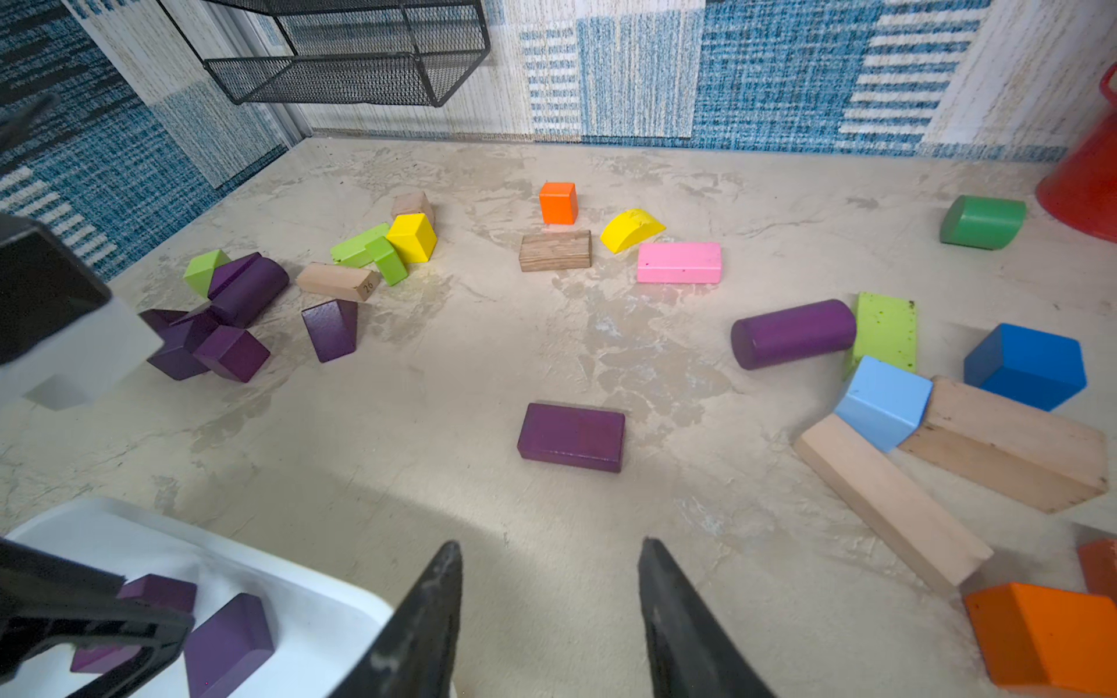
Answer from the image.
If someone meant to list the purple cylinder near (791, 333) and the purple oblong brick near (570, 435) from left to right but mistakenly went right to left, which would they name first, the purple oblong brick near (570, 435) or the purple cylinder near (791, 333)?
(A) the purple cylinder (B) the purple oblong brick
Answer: (A)
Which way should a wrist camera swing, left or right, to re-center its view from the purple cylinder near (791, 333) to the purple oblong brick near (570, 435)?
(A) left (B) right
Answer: (A)
